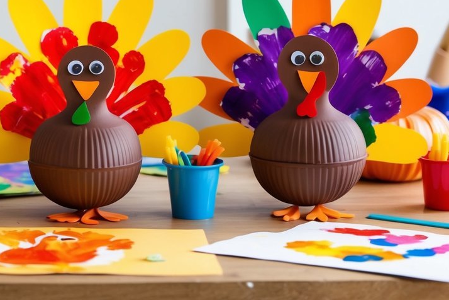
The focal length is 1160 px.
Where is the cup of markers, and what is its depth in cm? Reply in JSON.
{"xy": [193, 180], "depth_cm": 122.4}
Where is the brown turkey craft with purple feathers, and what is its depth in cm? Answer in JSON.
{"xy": [309, 137], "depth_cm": 121.2}
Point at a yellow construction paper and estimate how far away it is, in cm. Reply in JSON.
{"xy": [69, 250], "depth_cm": 111.5}
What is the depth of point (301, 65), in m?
1.22
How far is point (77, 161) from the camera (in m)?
1.20
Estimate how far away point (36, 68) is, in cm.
128.0
